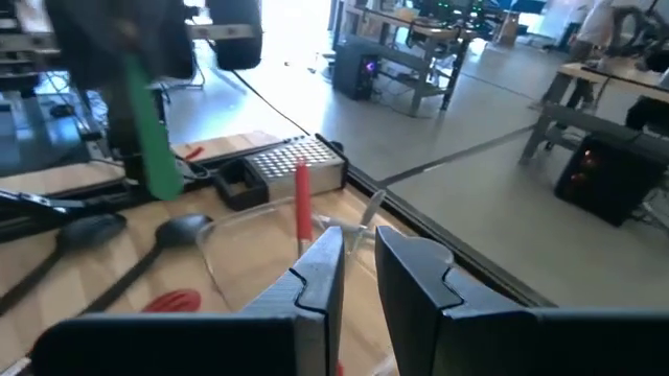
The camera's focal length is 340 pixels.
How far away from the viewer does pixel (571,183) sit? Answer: about 245.1 centimetres
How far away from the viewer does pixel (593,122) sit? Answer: about 241.1 centimetres
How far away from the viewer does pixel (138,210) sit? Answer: about 58.1 centimetres
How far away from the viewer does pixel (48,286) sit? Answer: about 43.6 centimetres
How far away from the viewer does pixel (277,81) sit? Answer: about 395.6 centimetres
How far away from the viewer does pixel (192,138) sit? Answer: about 258.6 centimetres
